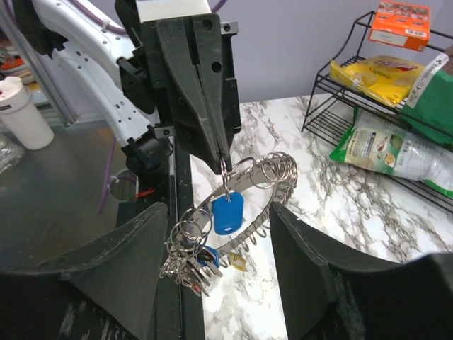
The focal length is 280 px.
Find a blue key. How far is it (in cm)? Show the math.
Location: (228, 212)
Edges: (212, 213), (243, 213)
Span in the image = 243 - 212 = 31 px
Real span ≈ 2.0 cm
Distance from the camera = focal length * real span / span in the image = 280 * 2.0 / 31 = 18.1 cm
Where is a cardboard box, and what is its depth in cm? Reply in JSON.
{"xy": [401, 25], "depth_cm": 52.0}
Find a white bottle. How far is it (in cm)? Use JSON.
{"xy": [19, 115], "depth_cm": 64.2}
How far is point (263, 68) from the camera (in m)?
0.785
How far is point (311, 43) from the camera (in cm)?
74.9
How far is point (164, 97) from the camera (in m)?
0.242
